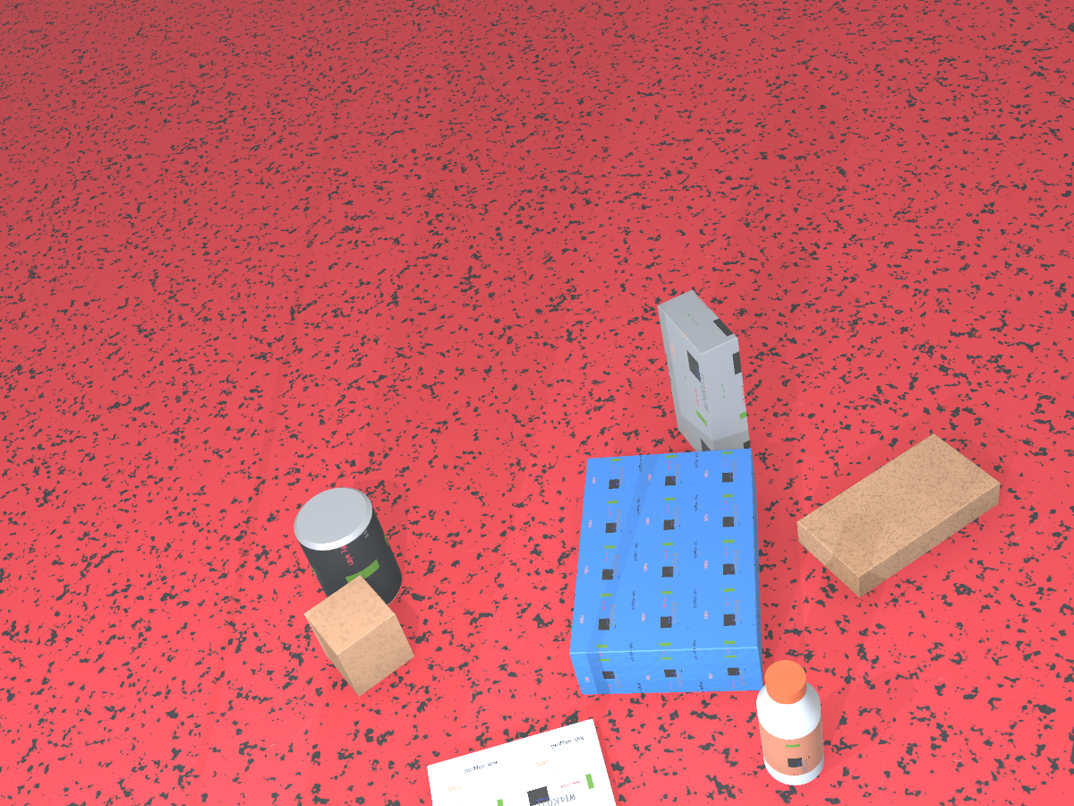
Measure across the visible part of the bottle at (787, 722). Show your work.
True span ≈ 4.6 cm
Edge pixels: (759, 726), (821, 718)
Apparent span = √((821 - 759)² + (726 - 718)²) = 63 px
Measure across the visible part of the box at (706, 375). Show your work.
True span ≈ 15.4 cm
Edge pixels: (692, 290), (719, 450)
Apparent span = √((719 - 692)² + (450 - 290)²) = 162 px
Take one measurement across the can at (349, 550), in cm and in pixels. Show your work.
True span ≈ 7.2 cm
Edge pixels: (313, 569), (384, 533)
Apparent span = √((384 - 313)² + (569 - 533)²) = 80 px
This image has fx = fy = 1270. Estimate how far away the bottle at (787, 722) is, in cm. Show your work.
Distance from the camera = focal length · true span / apparent span = 1270 · 4.6 / 63 = 92.7 cm
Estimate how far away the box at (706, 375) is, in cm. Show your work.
Distance from the camera = focal length · true span / apparent span = 1270 · 15.4 / 162 = 120.7 cm
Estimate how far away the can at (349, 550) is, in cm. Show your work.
Distance from the camera = focal length · true span / apparent span = 1270 · 7.2 / 80 = 114.3 cm
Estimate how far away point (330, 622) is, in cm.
111.8
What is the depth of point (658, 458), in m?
1.185
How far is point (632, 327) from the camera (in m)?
1.422
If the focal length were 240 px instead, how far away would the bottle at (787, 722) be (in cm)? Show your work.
Distance from the camera = focal length · true span / apparent span = 240 · 4.6 / 63 = 17.5 cm
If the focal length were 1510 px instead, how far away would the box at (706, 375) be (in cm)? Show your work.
Distance from the camera = focal length · true span / apparent span = 1510 · 15.4 / 162 = 143.5 cm
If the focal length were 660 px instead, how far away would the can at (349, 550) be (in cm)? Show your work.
Distance from the camera = focal length · true span / apparent span = 660 · 7.2 / 80 = 59.4 cm
